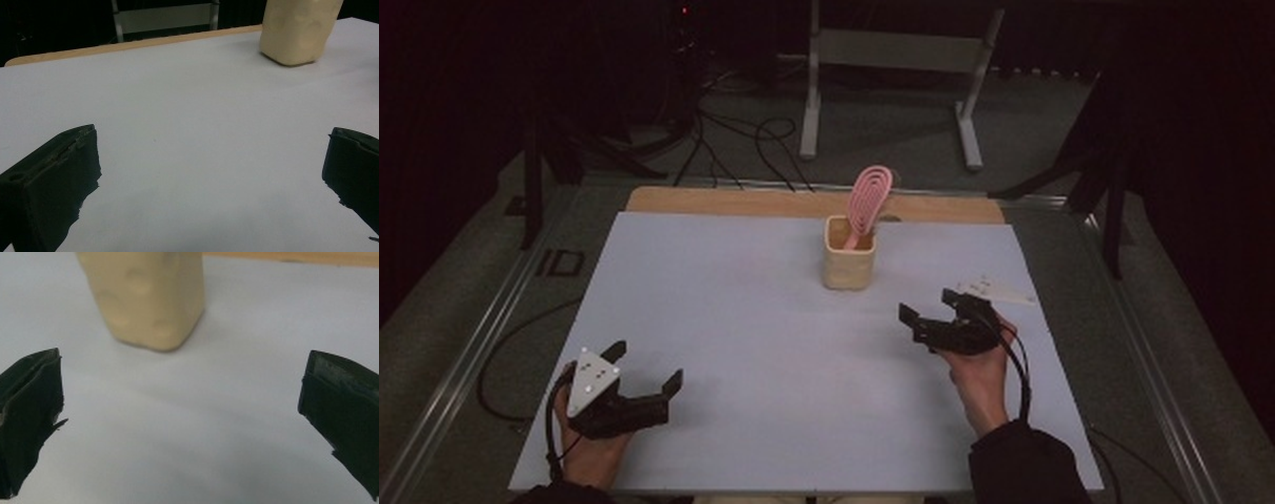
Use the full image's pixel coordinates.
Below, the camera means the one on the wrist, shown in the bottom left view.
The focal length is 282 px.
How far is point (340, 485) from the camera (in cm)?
16.0
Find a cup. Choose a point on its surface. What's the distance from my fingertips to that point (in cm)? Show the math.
Where the fingertips would meet: pixel (174, 364), depth ≈ 11.2 cm
Cup: pixel (147, 277), depth ≈ 19.8 cm
Ahead = object depth - fingertip depth = 19.8 - 11.2 = 8.6 cm
Right of the fingertips ≈ -1.2 cm
Down from the fingertips ≈ -5.7 cm
Straight-line distance = √(ahead² + right² + down²) = √(8.6² + (-1.2)² + (-5.7)²) = 10.4 cm
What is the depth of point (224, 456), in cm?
18.5
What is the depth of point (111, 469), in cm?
19.5
